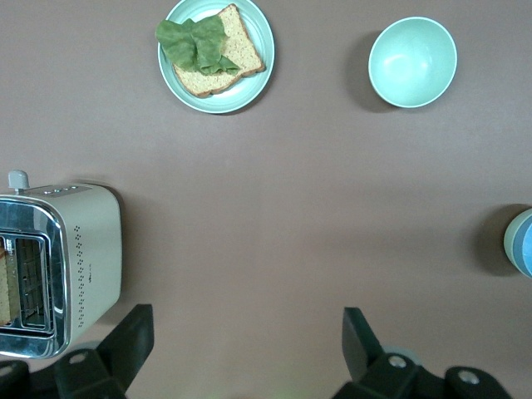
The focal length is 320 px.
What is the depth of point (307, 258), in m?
0.62
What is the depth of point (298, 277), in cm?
62.7
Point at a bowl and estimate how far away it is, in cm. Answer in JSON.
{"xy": [412, 56], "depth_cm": 53.5}
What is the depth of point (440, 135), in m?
0.57
